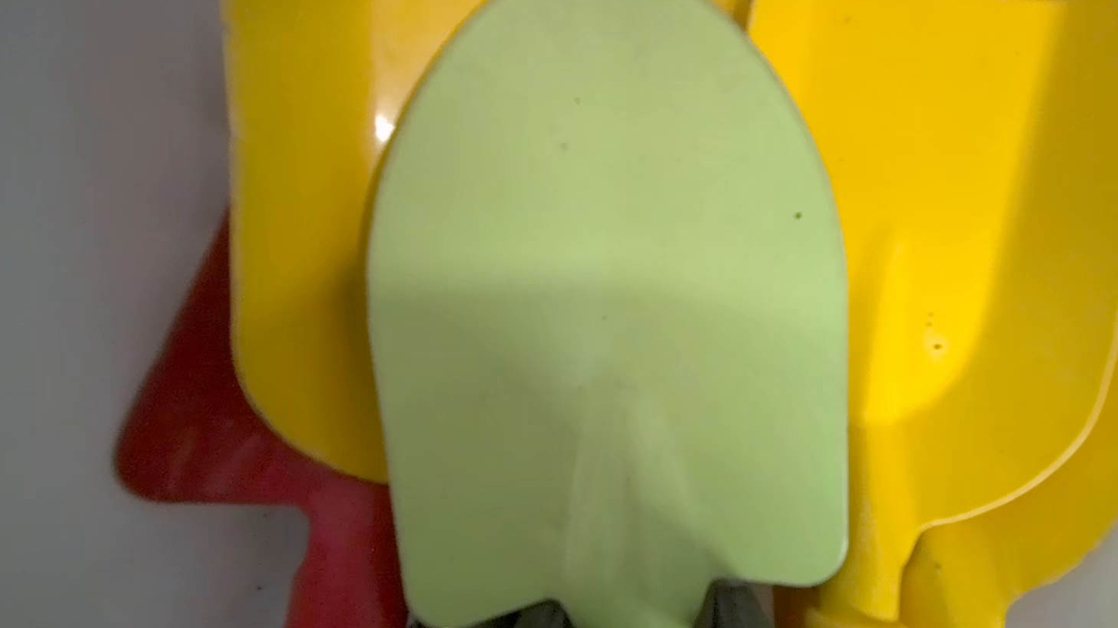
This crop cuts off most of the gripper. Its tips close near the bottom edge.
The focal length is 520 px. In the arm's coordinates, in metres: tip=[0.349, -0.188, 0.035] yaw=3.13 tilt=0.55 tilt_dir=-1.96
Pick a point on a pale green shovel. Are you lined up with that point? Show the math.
Pale green shovel: pixel (608, 266)
Spot straight below the gripper: (634, 621)
Error right in the image ≈ -0.008 m
Error up in the image ≈ 0.059 m
Image right, in the arm's axes = (cos(yaw), sin(yaw)) = (cos(3.13), sin(3.13)) = (-1.000, 0.012)
Image up, in the arm's axes = (-sin(yaw), cos(yaw)) = (-0.012, -1.000)
Move = error right · image right + error up · image up = -0.008 · (-1.000, 0.012) + 0.059 · (-0.012, -1.000) = (0.007, -0.059) m
Target = tip + move = (0.349, -0.188) + (0.007, -0.059) = (0.356, -0.247) m
Distance to move = √(0.007² + (-0.059)²) = 0.059 m
Lined up (within 0.02 m)? 0.059 ≥ 0.02, so no
